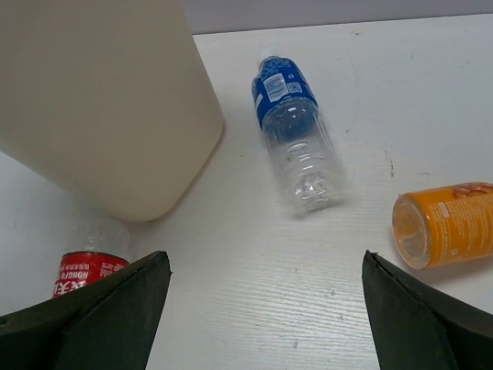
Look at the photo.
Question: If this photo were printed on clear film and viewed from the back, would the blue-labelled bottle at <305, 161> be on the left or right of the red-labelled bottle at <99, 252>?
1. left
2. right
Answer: 1.

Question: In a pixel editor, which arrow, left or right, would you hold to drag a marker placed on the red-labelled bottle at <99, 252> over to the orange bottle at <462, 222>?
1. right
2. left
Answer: 1.

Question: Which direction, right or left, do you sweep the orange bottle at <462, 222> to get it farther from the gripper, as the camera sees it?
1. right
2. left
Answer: 1.

